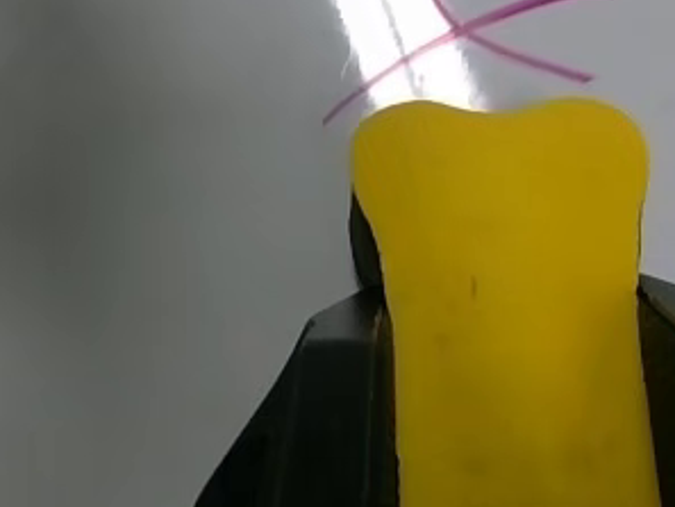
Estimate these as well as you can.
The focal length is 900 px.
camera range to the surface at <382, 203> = 9.5 cm
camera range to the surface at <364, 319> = 8.7 cm
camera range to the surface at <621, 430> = 8.1 cm
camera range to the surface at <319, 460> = 6.9 cm
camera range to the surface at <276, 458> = 7.0 cm
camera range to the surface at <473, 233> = 9.2 cm
